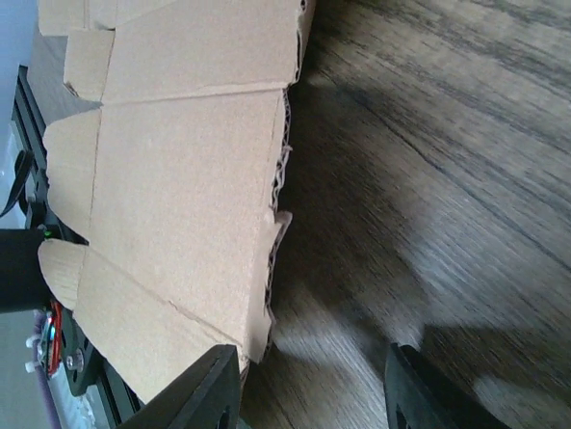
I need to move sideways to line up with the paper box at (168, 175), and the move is 2.7 inches to the left.
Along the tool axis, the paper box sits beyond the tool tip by 3.8 inches.
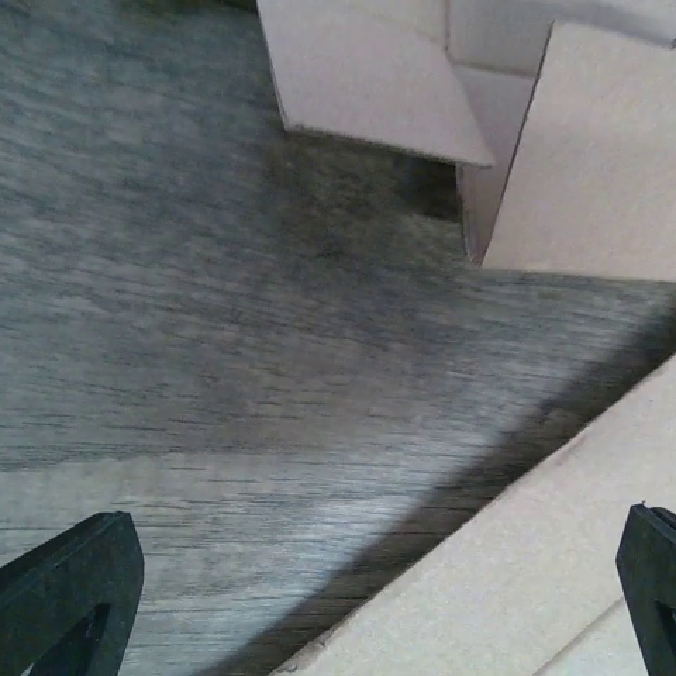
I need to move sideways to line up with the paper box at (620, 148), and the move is 2.0 inches to the right.
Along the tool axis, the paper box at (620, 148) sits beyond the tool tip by 1.9 inches.
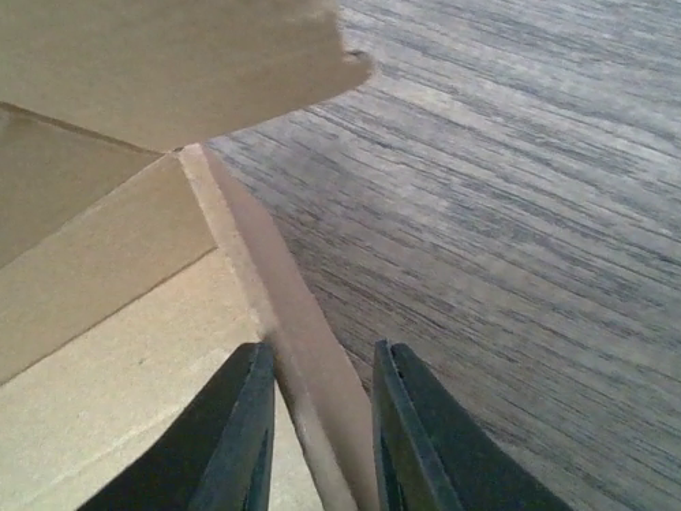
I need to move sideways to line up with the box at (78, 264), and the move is 2.3 inches to the left.
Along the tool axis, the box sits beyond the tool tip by 1.3 inches.
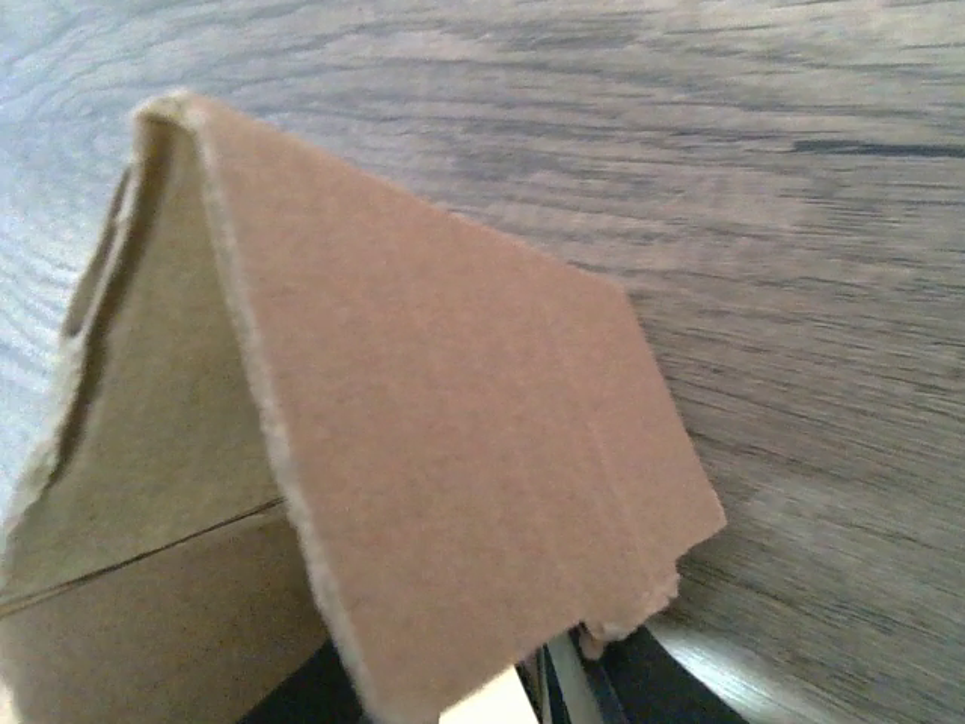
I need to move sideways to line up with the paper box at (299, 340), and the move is 0.6 inches to the left.
